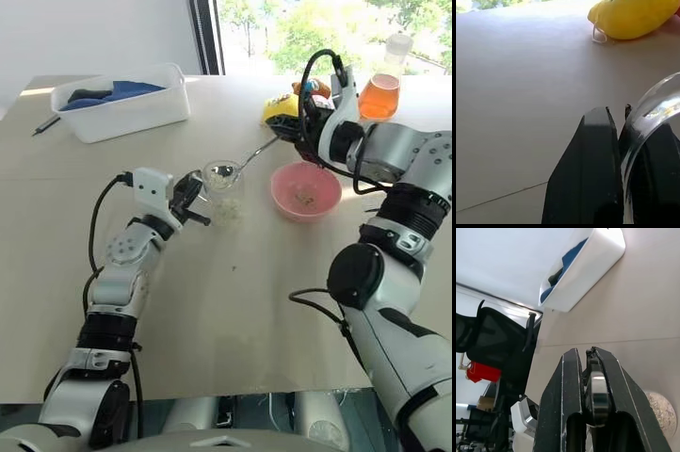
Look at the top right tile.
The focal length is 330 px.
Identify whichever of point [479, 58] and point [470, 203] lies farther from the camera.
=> Point [479, 58]
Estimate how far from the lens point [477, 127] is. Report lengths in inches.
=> Around 9.1 in
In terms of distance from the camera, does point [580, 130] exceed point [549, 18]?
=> No
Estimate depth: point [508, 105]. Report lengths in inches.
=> Around 9.9 in
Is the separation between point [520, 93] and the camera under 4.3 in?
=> No
